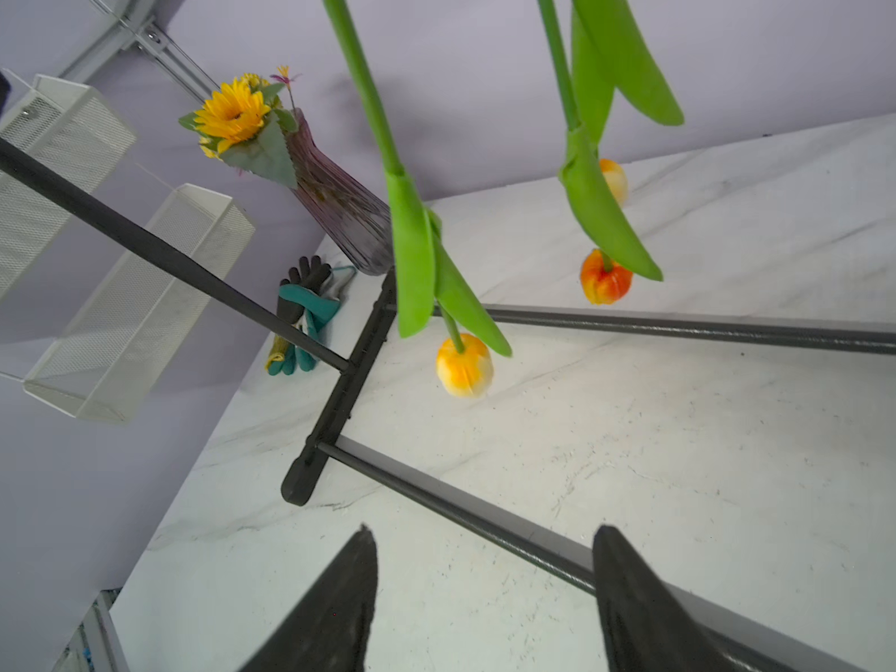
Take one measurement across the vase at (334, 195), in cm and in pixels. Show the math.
Physical size ~ 7.4 cm
Opposite edges: (312, 215), (354, 179)
Size in pixels = sqrt((354 - 312)**2 + (215 - 179)**2) = 55 px
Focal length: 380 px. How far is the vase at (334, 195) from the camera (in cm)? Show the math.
Distance = focal length * physical size / size in pixels = 380 * 7.4 / 55 = 51.1 cm
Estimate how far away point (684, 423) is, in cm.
28.4
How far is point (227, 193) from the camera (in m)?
0.689
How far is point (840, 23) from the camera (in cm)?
29.6
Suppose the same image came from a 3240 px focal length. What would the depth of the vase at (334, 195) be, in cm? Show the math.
Distance = focal length * physical size / size in pixels = 3240 * 7.4 / 55 = 435.9 cm
